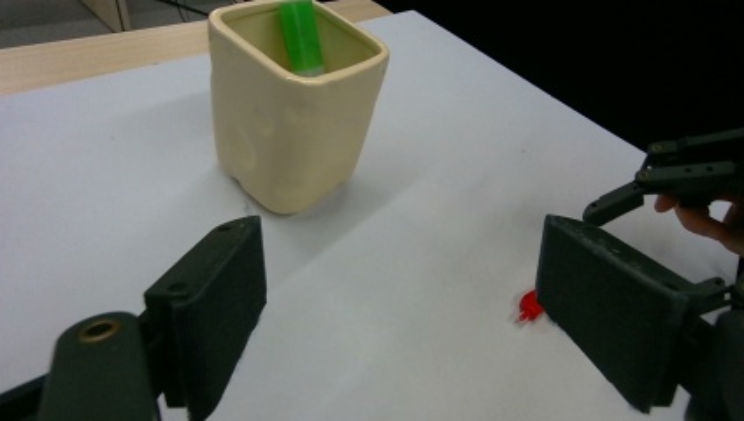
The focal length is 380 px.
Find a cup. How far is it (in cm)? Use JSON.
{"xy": [290, 118], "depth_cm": 19.9}
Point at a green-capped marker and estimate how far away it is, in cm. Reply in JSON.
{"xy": [306, 48], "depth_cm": 24.1}
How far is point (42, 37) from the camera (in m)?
1.372
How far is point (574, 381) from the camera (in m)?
0.243
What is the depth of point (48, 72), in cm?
33.2
